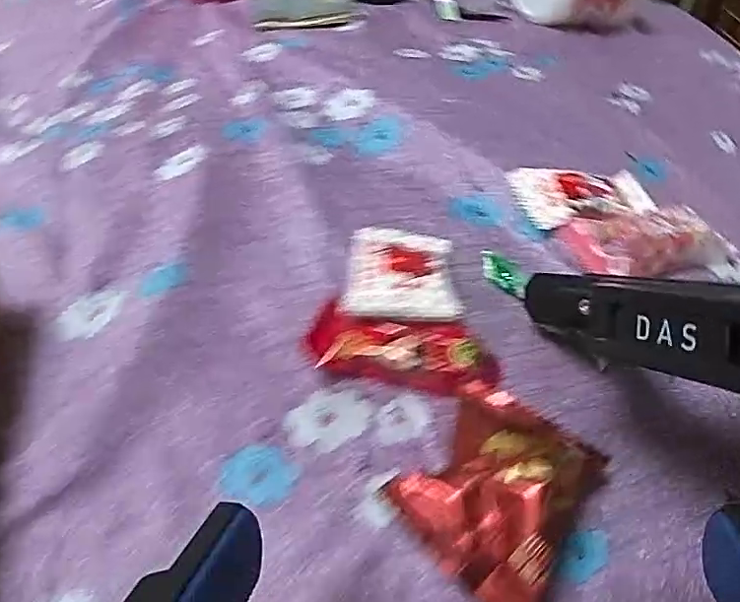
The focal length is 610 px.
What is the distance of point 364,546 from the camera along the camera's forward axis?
0.539ft

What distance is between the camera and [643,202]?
0.935 ft

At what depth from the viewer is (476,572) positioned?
0.15 meters

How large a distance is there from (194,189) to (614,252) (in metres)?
0.19

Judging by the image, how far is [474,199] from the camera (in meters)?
0.28

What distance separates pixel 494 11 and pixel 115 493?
49.4cm

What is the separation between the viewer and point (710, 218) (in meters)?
0.30

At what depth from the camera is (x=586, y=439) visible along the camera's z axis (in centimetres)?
19.3

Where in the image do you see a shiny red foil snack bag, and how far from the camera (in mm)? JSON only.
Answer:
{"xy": [503, 506], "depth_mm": 154}

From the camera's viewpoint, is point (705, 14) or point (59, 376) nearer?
point (59, 376)

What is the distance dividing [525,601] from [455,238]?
165 mm

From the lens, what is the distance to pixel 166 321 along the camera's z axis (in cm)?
21.9

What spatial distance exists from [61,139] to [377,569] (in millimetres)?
292

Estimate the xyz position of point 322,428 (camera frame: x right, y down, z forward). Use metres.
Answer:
(-0.016, 0.041, 0.193)

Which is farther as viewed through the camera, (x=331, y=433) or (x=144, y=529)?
(x=331, y=433)

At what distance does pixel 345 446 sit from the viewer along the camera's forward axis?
188mm

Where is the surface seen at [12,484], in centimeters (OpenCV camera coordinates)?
(-12.0, 5.6, 16.7)

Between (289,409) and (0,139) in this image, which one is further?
(0,139)
